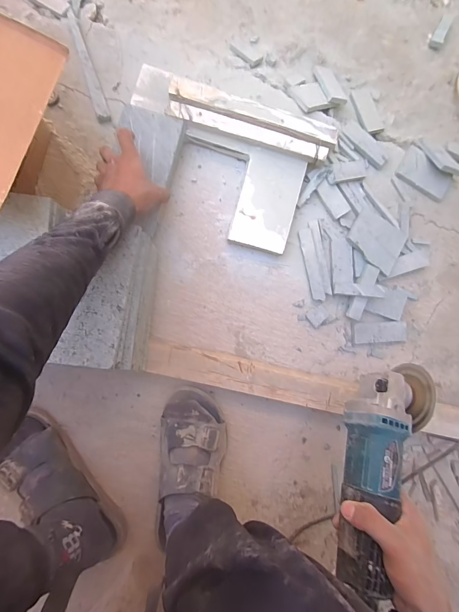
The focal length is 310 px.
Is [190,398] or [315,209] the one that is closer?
[190,398]

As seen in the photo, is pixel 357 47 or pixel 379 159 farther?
pixel 357 47

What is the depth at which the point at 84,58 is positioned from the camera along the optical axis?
1.761 feet

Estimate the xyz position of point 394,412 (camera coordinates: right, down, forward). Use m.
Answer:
(0.198, 0.127, 0.372)

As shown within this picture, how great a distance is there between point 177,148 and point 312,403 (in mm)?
480

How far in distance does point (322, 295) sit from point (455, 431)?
32.7cm

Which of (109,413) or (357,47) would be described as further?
(357,47)

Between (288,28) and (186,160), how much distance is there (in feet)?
1.267

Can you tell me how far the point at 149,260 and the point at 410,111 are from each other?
24.84 inches

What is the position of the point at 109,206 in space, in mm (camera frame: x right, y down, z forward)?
(-136, -113, 351)

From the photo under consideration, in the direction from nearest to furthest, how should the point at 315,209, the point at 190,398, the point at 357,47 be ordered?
the point at 190,398
the point at 315,209
the point at 357,47

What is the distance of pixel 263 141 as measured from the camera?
52.0cm

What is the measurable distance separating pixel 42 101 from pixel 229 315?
37.8cm

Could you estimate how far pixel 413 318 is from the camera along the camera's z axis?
581 mm

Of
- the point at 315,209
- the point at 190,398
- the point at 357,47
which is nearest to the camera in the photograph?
the point at 190,398

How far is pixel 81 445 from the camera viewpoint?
1.680 feet

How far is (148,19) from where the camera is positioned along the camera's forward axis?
24.43 inches

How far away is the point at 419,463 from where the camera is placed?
57.0 cm

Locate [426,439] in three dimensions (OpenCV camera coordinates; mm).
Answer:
(365, 248, 575)

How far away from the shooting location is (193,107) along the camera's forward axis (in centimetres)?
51.7

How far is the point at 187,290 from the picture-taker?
541mm

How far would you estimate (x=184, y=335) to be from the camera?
538 millimetres

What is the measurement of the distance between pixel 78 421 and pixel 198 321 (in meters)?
0.256
